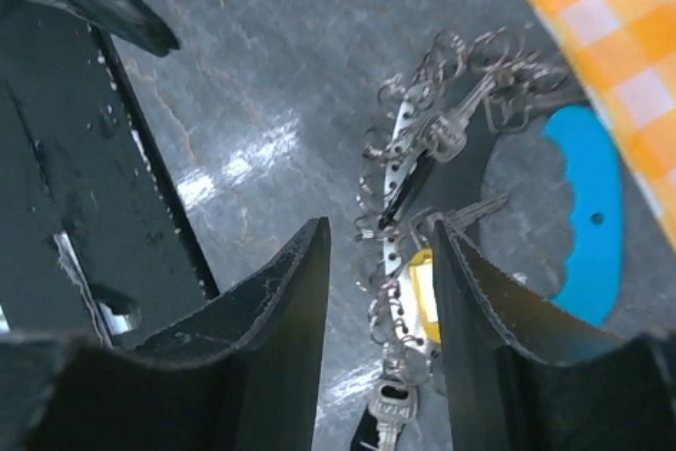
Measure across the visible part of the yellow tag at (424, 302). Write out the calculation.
Physical size ~ 4.5 cm
Edge pixels: (419, 251), (428, 337)
Size in pixels = sqrt((428 - 419)**2 + (337 - 251)**2) = 86 px
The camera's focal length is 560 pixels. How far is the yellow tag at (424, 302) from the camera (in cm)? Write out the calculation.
Depth = focal length * physical size / size in pixels = 560 * 4.5 / 86 = 29.3 cm
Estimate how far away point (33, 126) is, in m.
0.33
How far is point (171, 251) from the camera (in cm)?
31.4
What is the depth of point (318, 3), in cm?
32.0
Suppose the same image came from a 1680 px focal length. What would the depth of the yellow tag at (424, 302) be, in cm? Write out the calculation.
Depth = focal length * physical size / size in pixels = 1680 * 4.5 / 86 = 87.9 cm
